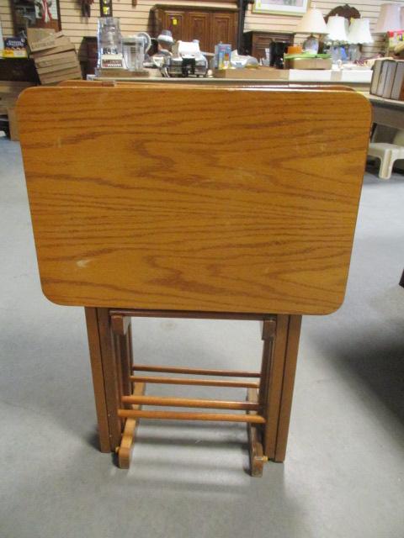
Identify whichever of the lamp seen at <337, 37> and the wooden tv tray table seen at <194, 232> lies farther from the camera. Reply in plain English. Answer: I'd go with the lamp.
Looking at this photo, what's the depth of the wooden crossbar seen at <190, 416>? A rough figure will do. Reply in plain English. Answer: I'd say 1167 mm.
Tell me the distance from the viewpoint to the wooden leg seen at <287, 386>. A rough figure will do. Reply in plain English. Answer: That's 1131 mm.
